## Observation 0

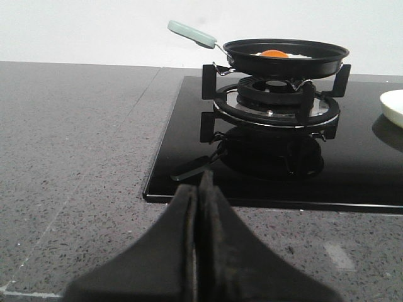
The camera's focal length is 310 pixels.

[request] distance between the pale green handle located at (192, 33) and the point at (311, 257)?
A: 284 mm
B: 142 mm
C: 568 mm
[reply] A
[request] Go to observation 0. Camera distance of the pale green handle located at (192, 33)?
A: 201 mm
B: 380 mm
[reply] B
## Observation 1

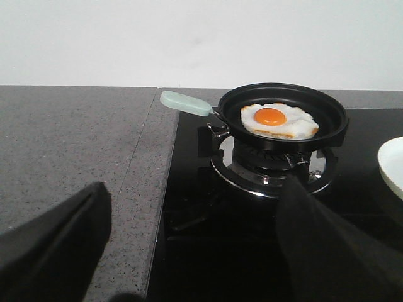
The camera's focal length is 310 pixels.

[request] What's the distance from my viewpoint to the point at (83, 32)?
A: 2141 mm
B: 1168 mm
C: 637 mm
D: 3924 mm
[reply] C
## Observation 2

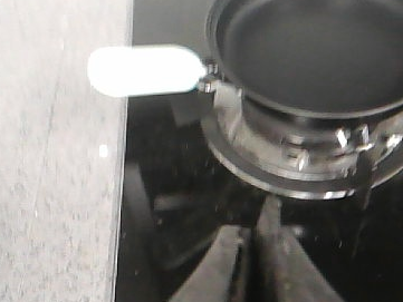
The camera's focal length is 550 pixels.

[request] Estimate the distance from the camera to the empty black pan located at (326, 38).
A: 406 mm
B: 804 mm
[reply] A
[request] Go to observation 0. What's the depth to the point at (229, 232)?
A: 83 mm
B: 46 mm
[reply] A
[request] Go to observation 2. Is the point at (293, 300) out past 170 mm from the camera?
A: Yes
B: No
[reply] B
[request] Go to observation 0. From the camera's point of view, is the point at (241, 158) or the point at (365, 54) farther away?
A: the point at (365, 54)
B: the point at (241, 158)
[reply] A
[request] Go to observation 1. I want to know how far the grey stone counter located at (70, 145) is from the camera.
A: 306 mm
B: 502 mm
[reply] B
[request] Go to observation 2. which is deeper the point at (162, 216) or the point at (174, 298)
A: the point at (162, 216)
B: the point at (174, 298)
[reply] A
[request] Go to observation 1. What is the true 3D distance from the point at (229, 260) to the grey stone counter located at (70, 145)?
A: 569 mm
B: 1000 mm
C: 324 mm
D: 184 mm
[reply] C
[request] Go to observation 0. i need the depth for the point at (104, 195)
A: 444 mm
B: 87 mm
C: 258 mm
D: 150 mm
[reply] C
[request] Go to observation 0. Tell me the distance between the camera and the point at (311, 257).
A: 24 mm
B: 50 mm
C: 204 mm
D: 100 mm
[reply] C
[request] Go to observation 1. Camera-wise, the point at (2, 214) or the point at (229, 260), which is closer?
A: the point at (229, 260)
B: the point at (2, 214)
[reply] A
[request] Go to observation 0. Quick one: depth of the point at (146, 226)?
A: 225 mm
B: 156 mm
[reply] A
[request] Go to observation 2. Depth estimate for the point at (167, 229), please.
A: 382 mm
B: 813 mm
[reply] A
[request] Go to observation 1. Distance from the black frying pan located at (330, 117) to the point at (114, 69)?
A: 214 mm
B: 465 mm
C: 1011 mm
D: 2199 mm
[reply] B
